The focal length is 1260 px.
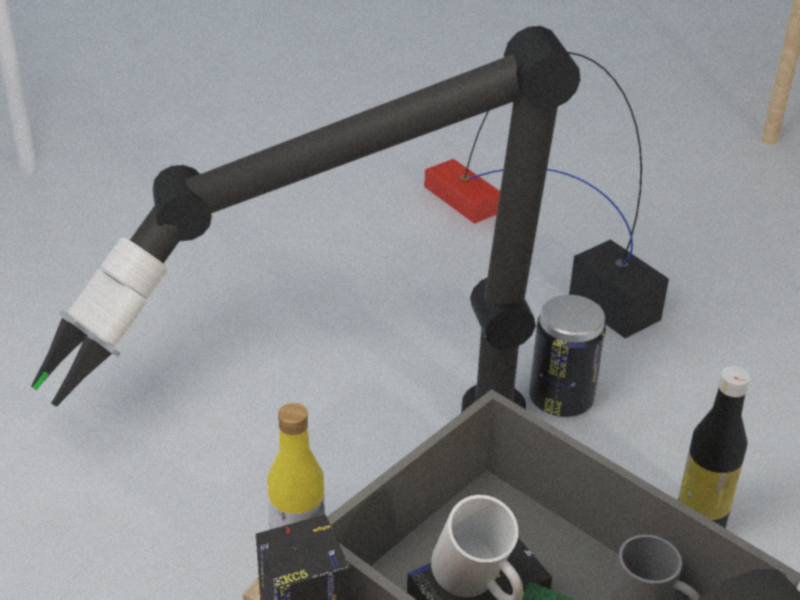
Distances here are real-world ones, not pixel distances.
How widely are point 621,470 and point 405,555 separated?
0.857ft

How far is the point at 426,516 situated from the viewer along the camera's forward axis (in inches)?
57.69

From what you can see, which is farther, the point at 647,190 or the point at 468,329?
the point at 647,190

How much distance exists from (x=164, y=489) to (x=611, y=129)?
1.08m

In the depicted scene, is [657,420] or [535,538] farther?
[657,420]

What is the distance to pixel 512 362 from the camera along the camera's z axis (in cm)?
152.3

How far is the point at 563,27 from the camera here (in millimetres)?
2501

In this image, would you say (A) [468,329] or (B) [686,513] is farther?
(A) [468,329]

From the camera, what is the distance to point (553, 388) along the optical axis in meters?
1.58

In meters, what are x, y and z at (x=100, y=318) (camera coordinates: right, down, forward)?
(-0.333, 0.021, 1.406)

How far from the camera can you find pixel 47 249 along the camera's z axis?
1877mm

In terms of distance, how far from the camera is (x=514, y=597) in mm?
1245

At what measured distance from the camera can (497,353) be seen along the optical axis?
1.51m

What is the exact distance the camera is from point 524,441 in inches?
57.41

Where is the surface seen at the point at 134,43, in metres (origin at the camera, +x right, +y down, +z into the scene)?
(-0.505, -0.488, 2.406)

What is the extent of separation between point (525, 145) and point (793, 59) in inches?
36.08

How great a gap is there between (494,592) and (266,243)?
2.574ft
